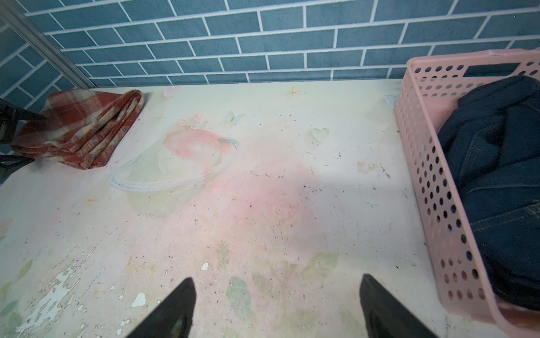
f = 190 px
Is pixel <91, 209> further away from the camera than pixel <406, 210>? yes
What is the depth value of pixel <421, 201>? 268 millimeters
Which is nearest the camera out of pixel <481, 85> and pixel <211, 80>? pixel <481, 85>
Pixel <413, 151> and pixel <337, 139>: which one is nearer to the camera? pixel <413, 151>
How far apart, point to point, are pixel <481, 85> and pixel <406, 210>? 248 millimeters
Judging from the image, how far is pixel <413, 151> from pixel <91, 209>? 583 millimeters
